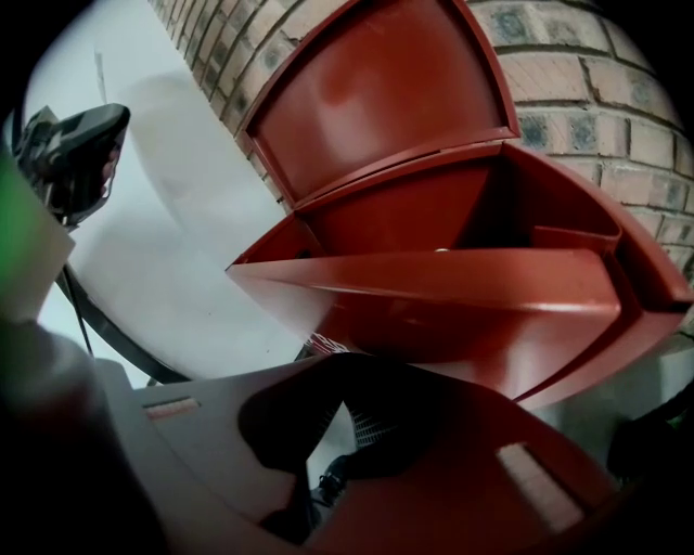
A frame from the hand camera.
1. Please estimate how far the point at (x=317, y=307) lies from the fire extinguisher box located at (x=434, y=270). Round it.
7 cm.
2. What's the range from the camera to the fire extinguisher box located at (x=434, y=270)? Round it.
5 cm.
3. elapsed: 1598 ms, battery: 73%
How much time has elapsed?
The elapsed time is 1598 ms.
4. Looking at this photo, is the point at (x=326, y=137) or the point at (x=313, y=311) farther from where the picture was taken?
The point at (x=326, y=137).
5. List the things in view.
A red box with its lid up, a brick wall, a pale wall or panel, a dark device at the left, part of a shoe, and the gripper's jaws.
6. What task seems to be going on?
Opening or checking a red box
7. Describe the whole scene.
A wide-angle view shows a red box with a raised lid against a brick wall. A smooth pale surface and a dark device are at the left, and the gripper's jaws fill the bottom. Part of a dark shoe shows through the gap between the jaws.
